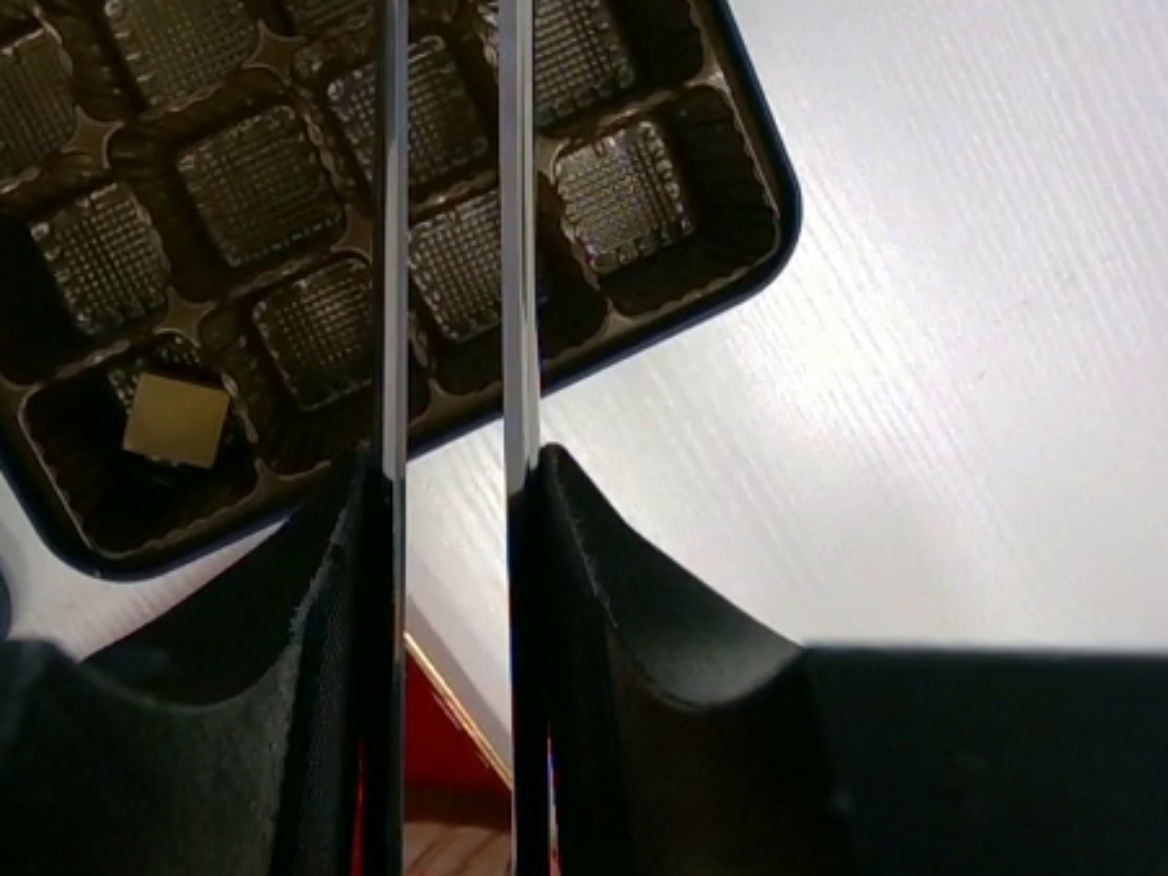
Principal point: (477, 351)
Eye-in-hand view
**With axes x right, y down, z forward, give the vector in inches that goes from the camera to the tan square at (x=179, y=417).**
(-2.9, 0.6, 10.0)

